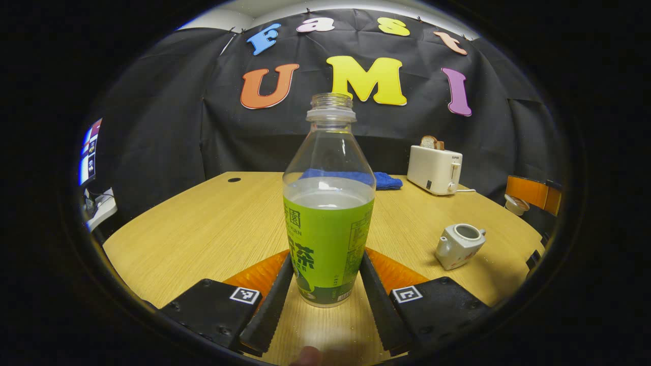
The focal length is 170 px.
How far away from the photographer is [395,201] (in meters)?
0.39

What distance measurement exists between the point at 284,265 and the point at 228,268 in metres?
0.12

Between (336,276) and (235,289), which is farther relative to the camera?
(336,276)

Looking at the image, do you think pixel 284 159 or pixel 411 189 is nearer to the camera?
pixel 411 189

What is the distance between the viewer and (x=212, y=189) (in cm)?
43.0

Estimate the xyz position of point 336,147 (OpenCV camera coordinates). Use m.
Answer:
(0.007, -0.025, 0.092)

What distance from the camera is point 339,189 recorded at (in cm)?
8.8

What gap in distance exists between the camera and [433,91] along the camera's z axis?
1.482 feet

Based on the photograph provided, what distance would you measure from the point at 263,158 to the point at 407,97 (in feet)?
2.18

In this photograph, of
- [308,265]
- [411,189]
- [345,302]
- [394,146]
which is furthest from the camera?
[394,146]

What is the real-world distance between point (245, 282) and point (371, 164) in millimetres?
592

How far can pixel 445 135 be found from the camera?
0.51 m

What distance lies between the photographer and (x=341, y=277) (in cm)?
10.5

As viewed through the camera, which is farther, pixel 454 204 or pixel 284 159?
pixel 284 159

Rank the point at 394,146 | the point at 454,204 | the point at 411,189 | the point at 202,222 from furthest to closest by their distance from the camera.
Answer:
the point at 394,146
the point at 411,189
the point at 454,204
the point at 202,222

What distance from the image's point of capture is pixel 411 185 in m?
0.50

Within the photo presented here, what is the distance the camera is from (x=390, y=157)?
1.910ft

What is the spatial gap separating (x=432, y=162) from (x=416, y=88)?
0.39 meters

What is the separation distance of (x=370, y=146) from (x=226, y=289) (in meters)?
0.60

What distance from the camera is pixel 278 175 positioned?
1.967ft

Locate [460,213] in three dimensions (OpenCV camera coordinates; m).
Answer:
(0.341, 0.083, 0.293)

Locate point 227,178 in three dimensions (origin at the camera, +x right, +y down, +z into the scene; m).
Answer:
(-0.386, -0.028, 0.548)
